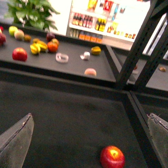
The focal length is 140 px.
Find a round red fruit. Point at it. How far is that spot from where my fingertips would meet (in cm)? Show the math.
Where the fingertips would meet: at (87, 116), depth ≈ 10.0 cm
Round red fruit: at (112, 156), depth ≈ 46.8 cm
Forward = object depth - fingertip depth = 46.8 - 10.0 = 36.8 cm
Right of the fingertips ≈ 11.3 cm
Down from the fingertips ≈ 21.6 cm
Total distance = √(forward² + right² + down²) = √(36.8² + 11.3² + 21.6²) = 44.1 cm
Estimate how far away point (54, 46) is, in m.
1.17
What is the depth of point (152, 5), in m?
0.59
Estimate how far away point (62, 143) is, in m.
0.52
